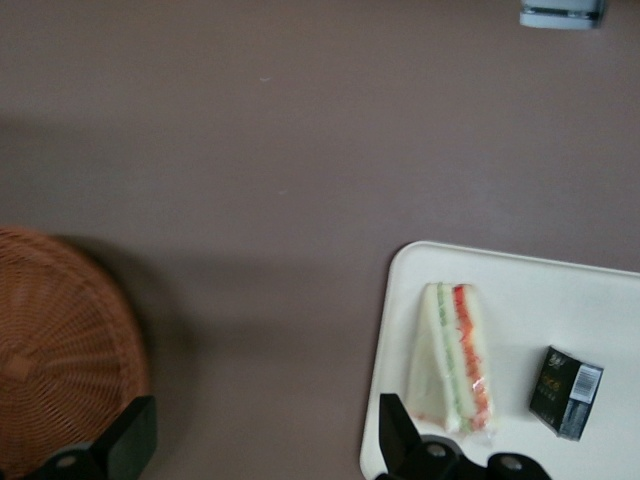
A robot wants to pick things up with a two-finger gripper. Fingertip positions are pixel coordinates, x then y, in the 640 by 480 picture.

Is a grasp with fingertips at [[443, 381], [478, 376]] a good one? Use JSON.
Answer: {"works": false, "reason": "too_narrow"}

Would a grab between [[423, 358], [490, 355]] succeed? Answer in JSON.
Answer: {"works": true}

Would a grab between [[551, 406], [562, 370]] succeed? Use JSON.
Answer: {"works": false, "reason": "too_narrow"}

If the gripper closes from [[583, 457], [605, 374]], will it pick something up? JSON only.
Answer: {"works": false, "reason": "misses"}

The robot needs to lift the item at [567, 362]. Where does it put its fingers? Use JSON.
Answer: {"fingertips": [[545, 429], [568, 347]]}

